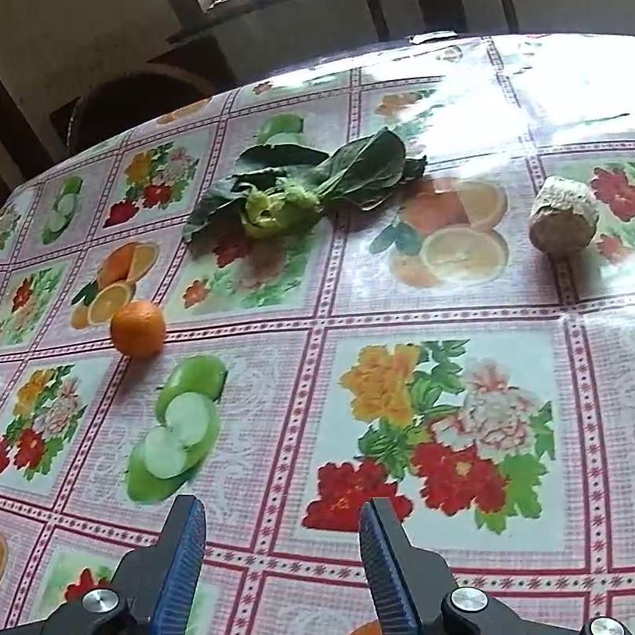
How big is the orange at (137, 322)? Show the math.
Actual span: about 3.2 cm
Opposite edges: (137, 301), (137, 357)
Span in the image = 357 - 301 = 56 px
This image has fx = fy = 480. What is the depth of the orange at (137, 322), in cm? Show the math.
Depth = focal length * actual span / span in the image = 480 * 3.2 / 56 = 27.4 cm
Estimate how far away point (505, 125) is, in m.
0.266
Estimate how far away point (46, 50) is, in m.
1.312
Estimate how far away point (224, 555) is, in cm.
18.4
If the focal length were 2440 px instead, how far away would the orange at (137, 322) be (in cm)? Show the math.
Depth = focal length * actual span / span in the image = 2440 * 3.2 / 56 = 139.4 cm
